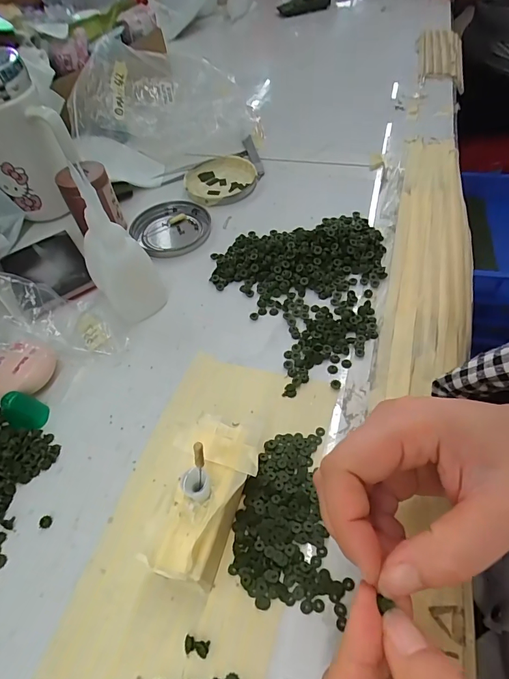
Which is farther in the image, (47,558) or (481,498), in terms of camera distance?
(47,558)

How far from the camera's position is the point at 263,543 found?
221mm

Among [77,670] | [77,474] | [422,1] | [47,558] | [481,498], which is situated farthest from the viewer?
[422,1]

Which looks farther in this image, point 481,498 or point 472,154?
point 472,154

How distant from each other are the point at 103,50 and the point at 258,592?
21.70 inches

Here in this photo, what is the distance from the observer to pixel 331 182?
17.45 inches

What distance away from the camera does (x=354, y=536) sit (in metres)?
0.15

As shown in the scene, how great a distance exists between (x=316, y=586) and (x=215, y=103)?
1.727ft

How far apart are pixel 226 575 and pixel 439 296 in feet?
0.81

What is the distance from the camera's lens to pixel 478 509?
15.4cm

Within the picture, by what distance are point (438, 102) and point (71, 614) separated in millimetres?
651

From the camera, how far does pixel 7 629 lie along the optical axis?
8.29 inches

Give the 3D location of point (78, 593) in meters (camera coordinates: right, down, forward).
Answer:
(-0.095, 0.137, 0.217)

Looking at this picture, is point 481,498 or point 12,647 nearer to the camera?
point 481,498

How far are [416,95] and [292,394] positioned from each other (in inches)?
19.42

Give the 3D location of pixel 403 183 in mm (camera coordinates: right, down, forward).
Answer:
(156, -162, 420)

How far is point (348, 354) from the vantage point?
0.29m

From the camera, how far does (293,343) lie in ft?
1.00

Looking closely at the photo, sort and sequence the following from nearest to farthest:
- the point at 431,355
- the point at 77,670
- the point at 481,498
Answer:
the point at 481,498
the point at 77,670
the point at 431,355

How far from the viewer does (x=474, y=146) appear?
1051 mm

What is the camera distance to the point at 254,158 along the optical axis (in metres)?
0.47

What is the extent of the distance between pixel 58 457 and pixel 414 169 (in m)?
0.43

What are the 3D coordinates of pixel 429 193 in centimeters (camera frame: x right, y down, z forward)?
(17.4, -14.4, 40.0)
